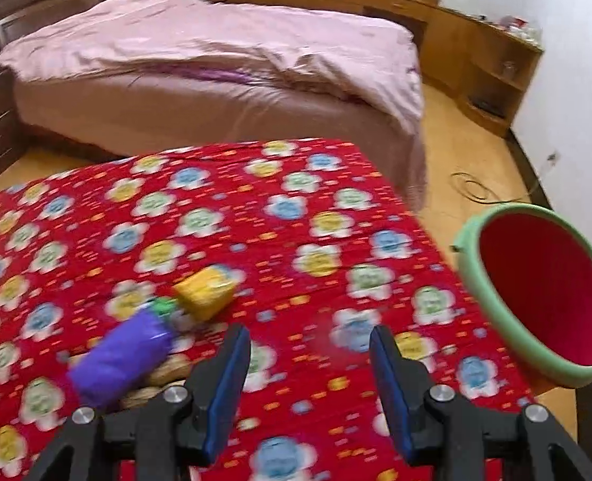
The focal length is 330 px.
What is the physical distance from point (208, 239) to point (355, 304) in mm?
140

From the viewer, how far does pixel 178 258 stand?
0.877ft

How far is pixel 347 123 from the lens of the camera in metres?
0.807

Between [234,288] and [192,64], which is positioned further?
[192,64]

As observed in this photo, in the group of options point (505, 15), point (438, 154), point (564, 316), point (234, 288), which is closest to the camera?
point (234, 288)

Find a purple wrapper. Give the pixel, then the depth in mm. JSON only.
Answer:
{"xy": [121, 365], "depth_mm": 170}

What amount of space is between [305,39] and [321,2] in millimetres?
2029

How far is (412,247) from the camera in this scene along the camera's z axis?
0.301 meters

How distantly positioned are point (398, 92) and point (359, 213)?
23.82 inches

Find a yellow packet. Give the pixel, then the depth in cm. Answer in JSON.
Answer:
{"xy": [206, 293], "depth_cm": 21.3}

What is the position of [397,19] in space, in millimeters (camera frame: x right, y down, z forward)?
(901, -2044, 2393)

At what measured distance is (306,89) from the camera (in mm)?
828

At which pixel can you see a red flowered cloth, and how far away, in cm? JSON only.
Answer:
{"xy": [212, 238], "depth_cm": 28.7}

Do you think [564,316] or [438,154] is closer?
[564,316]

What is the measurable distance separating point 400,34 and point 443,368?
1.893 meters

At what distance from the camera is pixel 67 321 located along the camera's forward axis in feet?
0.683

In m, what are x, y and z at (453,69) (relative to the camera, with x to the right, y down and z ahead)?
(1.372, -1.535, 2.363)

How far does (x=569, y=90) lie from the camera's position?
1191 millimetres

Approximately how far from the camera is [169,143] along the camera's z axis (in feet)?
3.255

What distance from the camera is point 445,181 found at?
147.8cm
